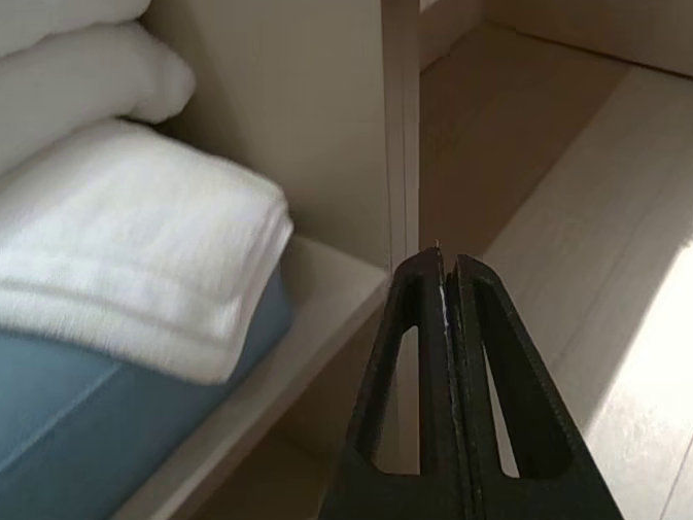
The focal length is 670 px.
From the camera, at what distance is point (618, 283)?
101.5cm

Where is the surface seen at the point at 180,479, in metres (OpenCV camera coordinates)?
(-0.092, 0.122, 0.367)

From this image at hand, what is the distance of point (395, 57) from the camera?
370 mm

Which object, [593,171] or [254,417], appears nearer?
[254,417]

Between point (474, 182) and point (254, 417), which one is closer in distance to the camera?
point (254, 417)

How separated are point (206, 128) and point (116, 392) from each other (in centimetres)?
23.1

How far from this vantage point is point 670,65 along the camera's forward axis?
1.427m

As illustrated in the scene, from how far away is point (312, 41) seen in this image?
1.253 feet

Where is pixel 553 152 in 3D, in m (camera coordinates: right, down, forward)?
(0.398, -0.204, 1.259)

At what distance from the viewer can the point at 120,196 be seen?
14.31 inches

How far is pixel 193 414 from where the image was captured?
377 millimetres

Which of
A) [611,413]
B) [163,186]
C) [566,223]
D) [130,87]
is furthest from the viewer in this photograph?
[566,223]

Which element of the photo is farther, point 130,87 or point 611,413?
point 611,413

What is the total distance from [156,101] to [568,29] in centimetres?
131.1

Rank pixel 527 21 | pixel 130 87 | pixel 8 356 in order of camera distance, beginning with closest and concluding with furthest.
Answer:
pixel 8 356, pixel 130 87, pixel 527 21

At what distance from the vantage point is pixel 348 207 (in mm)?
454

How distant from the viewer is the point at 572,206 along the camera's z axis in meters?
1.149

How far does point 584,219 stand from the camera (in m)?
1.122

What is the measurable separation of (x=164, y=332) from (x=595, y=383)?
722 millimetres

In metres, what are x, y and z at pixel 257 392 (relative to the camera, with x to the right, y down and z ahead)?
(-0.053, 0.081, 0.406)

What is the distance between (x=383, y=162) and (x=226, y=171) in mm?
94

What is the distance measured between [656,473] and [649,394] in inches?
4.71

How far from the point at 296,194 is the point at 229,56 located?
3.99 inches
